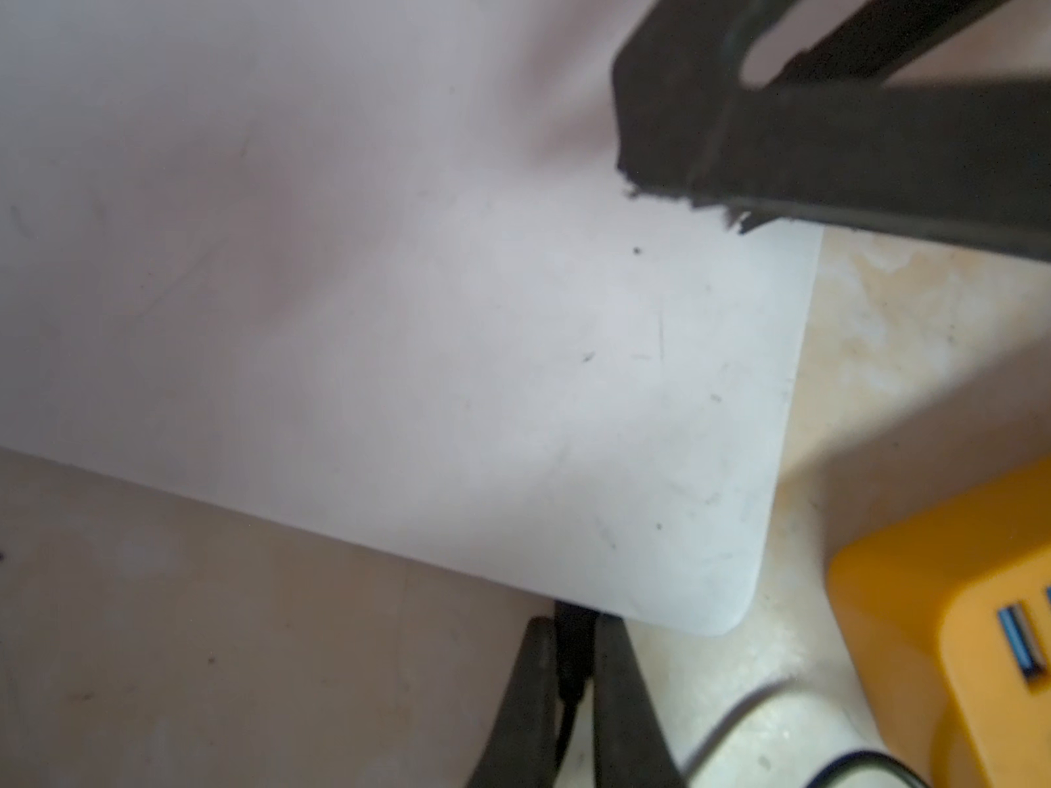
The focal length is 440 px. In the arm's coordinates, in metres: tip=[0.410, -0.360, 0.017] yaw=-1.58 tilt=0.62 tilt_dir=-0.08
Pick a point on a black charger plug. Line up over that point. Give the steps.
Black charger plug: pixel (573, 647)
Spot straight below the gripper: (571, 639)
Error right in the image ≈ 0.000 m
Error up in the image ≈ -0.001 m
Image right, in the arm's axes = (cos(yaw), sin(yaw)) = (cos(-1.58), sin(-1.58)) = (-0.009, -1.000)
Image up, in the arm's axes = (-sin(yaw), cos(yaw)) = (1.000, -0.009)
Move = error right × image right + error up × image up = 0.000 × (-0.009, -1.000) + (-0.001) × (1.000, -0.009) = (-0.001, 0.000) m
Goal = tip + move = (0.410, -0.360) + (-0.001, 0.000) = (0.409, -0.360) m
Length of the move = √((-0.001)² + 0.000²) = 0.001 m
Lined up before the move (within 0.02 m)? 0.001 < 0.02, so yes
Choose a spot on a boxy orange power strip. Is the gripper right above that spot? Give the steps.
Boxy orange power strip: pixel (1027, 614)
Spot straight below the gripper: (571, 639)
Error right in the image ≈ 0.076 m
Error up in the image ≈ 0.011 m
Image right, in the arm's axes = (cos(yaw), sin(yaw)) = (cos(-1.58), sin(-1.58)) = (-0.009, -1.000)
Image up, in the arm's axes = (-sin(yaw), cos(yaw)) = (1.000, -0.009)
Move = error right × image right + error up × image up = 0.076 × (-0.009, -1.000) + 0.011 × (1.000, -0.009) = (0.010, -0.076) m
Goal = tip + move = (0.410, -0.360) + (0.010, -0.076) = (0.420, -0.436) m
Length of the move = √(0.010² + (-0.076)²) = 0.077 m
Lined up (within 0.02 m)? 0.077 ≥ 0.02, so no
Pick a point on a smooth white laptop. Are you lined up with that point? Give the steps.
Smooth white laptop: pixel (411, 340)
Spot straight below the gripper: (571, 639)
Error right in the image ≈ -0.034 m
Error up in the image ≈ 0.059 m
Image right, in the arm's axes = (cos(yaw), sin(yaw)) = (cos(-1.58), sin(-1.58)) = (-0.009, -1.000)
Image up, in the arm's axes = (-sin(yaw), cos(yaw)) = (1.000, -0.009)
Move = error right × image right + error up × image up = -0.034 × (-0.009, -1.000) + 0.059 × (1.000, -0.009) = (0.059, 0.033) m
Goal = tip + move = (0.410, -0.360) + (0.059, 0.033) = (0.469, -0.327) m
Length of the move = √(0.059² + 0.033²) = 0.068 m
Lined up (within 0.02 m)? 0.068 ≥ 0.02, so no
